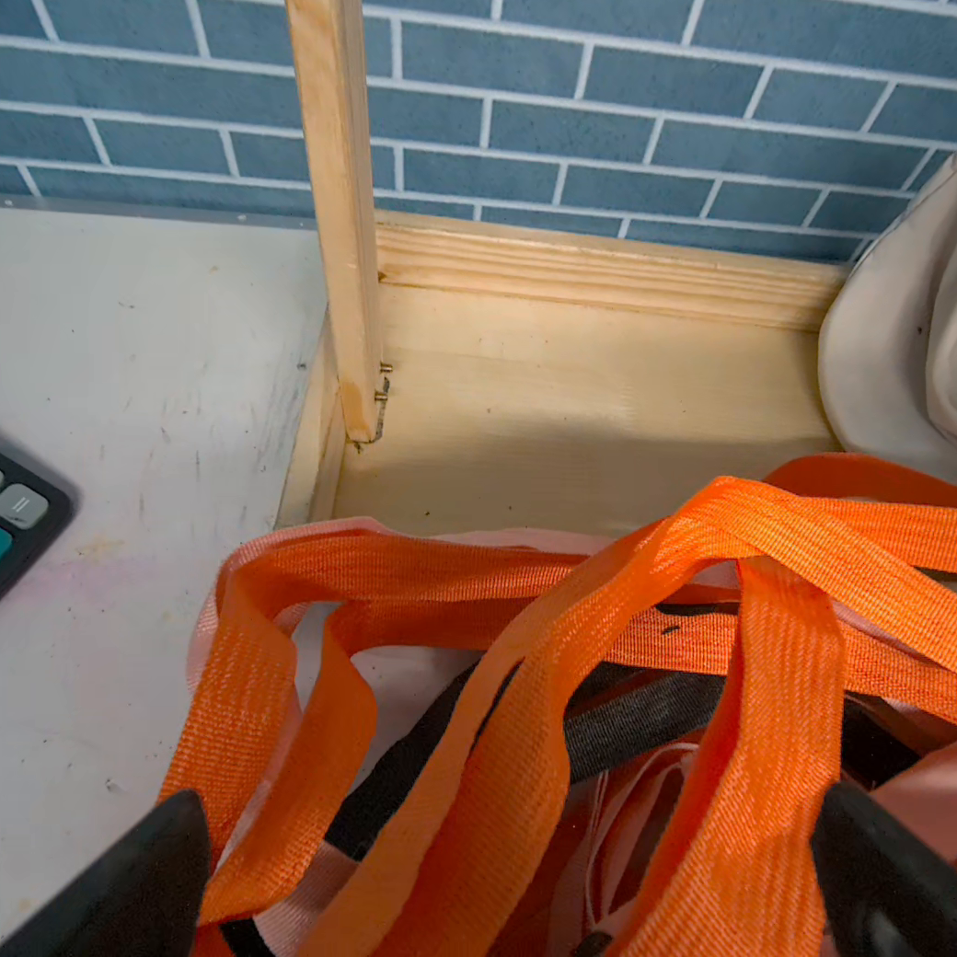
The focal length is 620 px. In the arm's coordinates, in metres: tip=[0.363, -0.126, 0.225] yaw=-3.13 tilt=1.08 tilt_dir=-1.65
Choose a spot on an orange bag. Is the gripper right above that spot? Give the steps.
Orange bag: pixel (835, 533)
Spot straight below the gripper: (470, 831)
Offset right in the picture ~ 0.133 m
Offset up in the picture ~ 0.089 m
Picture right, in the arm's axes = (cos(yaw), sin(yaw)) = (cos(-3.13), sin(-3.13)) = (-1.000, -0.012)
Picture up, in the arm's axes = (-sin(yaw), cos(yaw)) = (0.012, -1.000)
Move = offset right * picture right + offset up * picture up = 0.133 * (-1.000, -0.012) + 0.089 * (0.012, -1.000) = (-0.132, -0.091) m
Target = tip + move = (0.363, -0.126) + (-0.132, -0.091) = (0.231, -0.217) m
Length of the move = sqrt((-0.132)**2 + (-0.091)**2) = 0.160 m
Lined up (within 0.02 m)? 0.160 >= 0.02, so no
